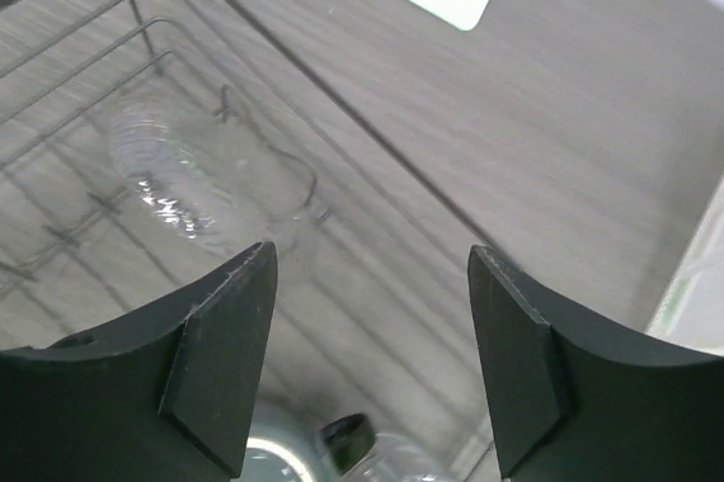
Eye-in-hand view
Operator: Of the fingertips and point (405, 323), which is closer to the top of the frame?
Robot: The fingertips are nearer the top of the frame than point (405, 323).
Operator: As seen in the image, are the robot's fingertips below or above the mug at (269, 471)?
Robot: The robot's fingertips appear above the mug at (269, 471) in the image.
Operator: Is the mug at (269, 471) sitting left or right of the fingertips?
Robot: Left for the mug at (269, 471).
